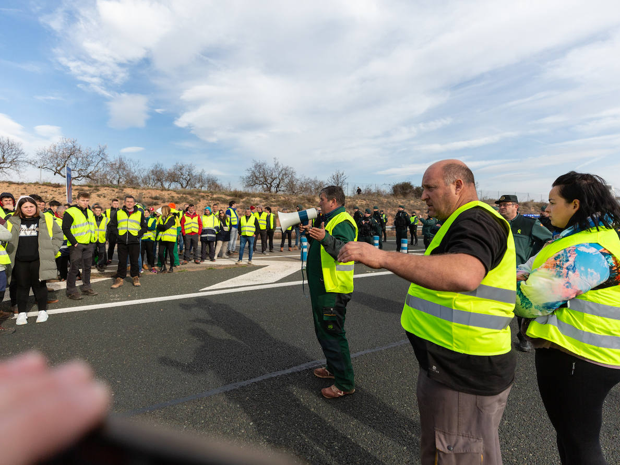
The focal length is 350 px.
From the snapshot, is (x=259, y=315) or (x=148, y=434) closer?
(x=148, y=434)

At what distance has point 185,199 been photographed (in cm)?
3530

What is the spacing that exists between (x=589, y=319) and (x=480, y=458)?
96 cm

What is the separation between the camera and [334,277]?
3.46 metres

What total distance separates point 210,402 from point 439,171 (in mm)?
2855

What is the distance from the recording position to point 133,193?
3524 cm

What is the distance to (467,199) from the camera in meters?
1.86

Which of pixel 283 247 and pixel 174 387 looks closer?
pixel 174 387

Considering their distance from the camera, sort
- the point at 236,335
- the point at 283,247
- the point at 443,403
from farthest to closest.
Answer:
the point at 283,247, the point at 236,335, the point at 443,403

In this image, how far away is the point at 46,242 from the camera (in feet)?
19.3

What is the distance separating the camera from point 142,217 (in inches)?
326

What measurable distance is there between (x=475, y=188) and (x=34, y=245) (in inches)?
253

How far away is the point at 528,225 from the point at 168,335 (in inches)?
223

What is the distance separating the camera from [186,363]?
13.4 ft

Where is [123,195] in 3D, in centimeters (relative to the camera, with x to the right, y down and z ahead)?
(-1829, -357, 3423)

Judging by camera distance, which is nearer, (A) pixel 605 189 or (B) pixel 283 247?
(A) pixel 605 189

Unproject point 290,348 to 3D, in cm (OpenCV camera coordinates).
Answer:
(-26, 151, 458)

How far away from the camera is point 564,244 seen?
2028mm

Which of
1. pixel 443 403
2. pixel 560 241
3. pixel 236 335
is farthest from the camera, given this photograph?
pixel 236 335

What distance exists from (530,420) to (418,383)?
202 centimetres

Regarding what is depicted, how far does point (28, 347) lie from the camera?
449 centimetres

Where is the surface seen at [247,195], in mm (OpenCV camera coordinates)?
(-7172, -4200, 39981)

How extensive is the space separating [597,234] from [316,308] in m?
2.36
